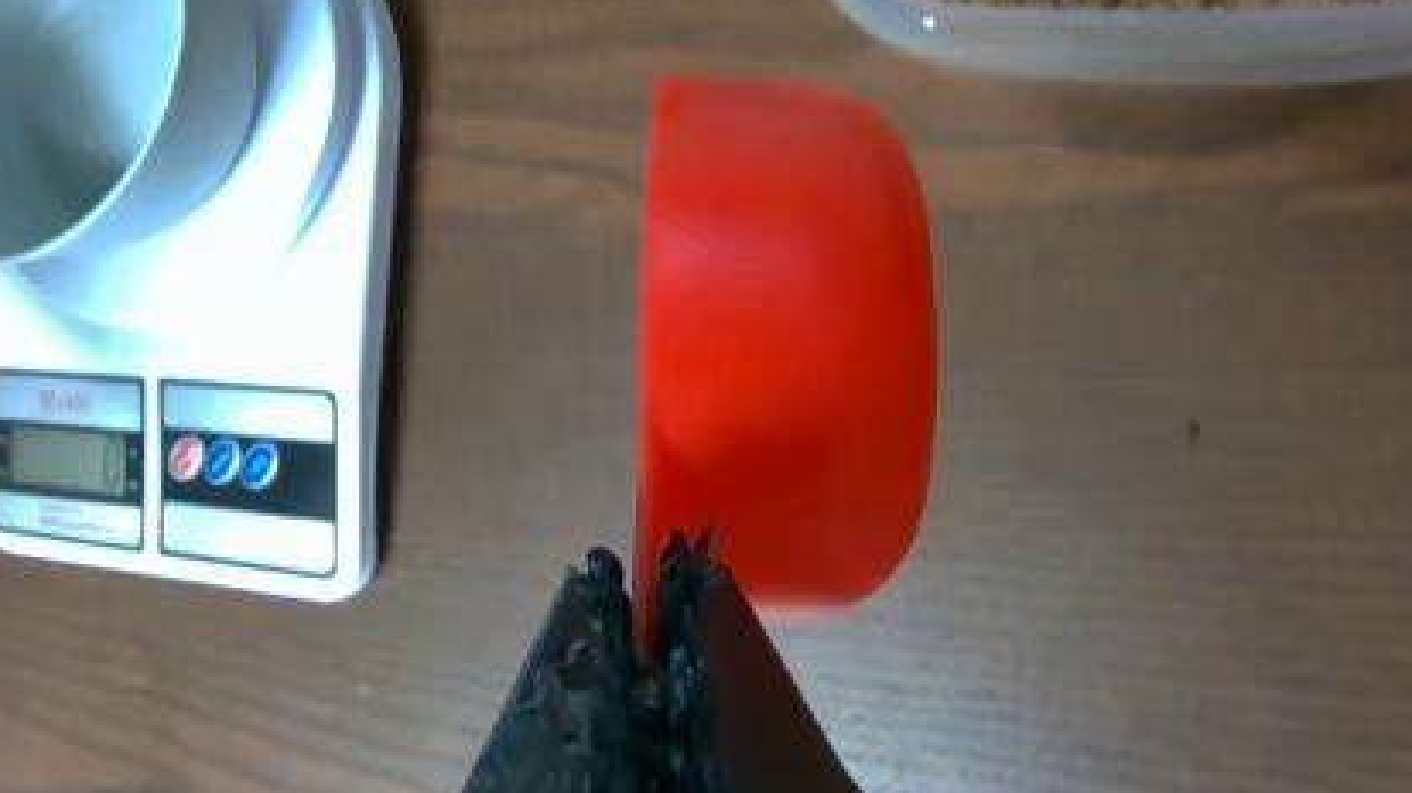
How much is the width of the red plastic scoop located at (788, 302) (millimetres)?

30 millimetres

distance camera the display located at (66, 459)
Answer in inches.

14.2 inches

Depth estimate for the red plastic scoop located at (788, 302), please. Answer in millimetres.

107 millimetres

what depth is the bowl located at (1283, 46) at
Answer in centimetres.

20.0 centimetres

